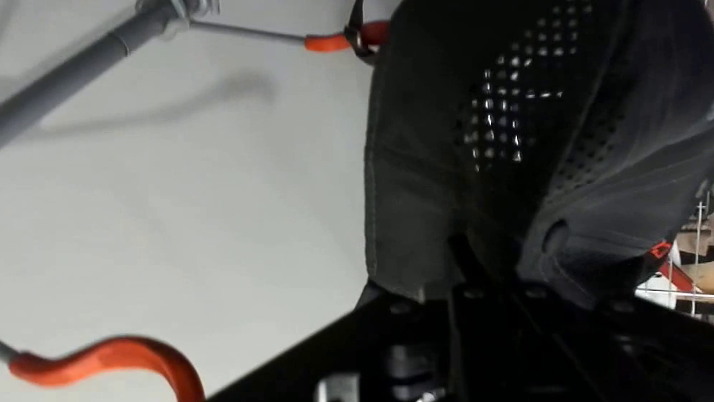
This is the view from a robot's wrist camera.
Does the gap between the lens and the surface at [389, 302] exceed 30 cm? no
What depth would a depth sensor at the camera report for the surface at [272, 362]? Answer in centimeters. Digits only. 10.1
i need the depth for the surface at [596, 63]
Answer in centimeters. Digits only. 13.5
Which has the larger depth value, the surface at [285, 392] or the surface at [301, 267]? surface at [301, 267]
